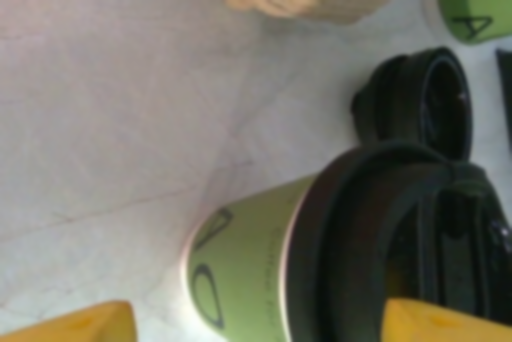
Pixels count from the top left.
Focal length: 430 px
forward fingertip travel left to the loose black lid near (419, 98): 6.2 inches
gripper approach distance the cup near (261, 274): 1.2 inches
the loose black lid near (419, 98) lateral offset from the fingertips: 3.6 inches right
